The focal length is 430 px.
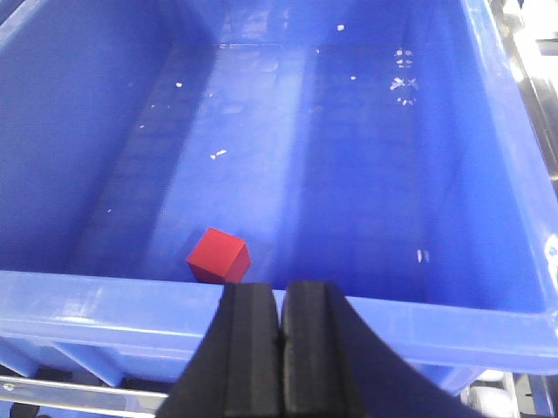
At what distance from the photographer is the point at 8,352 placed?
0.273 m

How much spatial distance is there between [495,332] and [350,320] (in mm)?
96

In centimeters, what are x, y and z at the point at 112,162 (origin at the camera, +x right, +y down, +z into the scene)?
(-17.6, -3.5, 45.4)

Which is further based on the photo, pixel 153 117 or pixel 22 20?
pixel 153 117

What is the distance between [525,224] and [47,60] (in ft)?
1.185

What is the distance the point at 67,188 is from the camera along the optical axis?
384 millimetres

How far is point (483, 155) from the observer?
9.49 inches

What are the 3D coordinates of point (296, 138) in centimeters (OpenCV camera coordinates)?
(1.6, -6.3, 46.9)

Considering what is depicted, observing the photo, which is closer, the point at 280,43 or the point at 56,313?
the point at 56,313

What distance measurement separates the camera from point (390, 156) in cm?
44.3

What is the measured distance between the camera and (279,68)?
1.807 ft

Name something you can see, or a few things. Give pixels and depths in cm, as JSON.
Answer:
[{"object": "blue bin", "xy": [375, 174], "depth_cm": 42.9}, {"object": "red block", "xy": [219, 256], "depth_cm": 33.3}]

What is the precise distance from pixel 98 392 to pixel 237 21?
1.491 ft

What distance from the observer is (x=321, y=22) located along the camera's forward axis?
0.553 m

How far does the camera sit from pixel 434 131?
37.6 cm

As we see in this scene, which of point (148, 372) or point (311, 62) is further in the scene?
point (311, 62)

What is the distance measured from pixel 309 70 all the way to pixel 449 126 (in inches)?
10.36

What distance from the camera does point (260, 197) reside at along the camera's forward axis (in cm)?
41.9
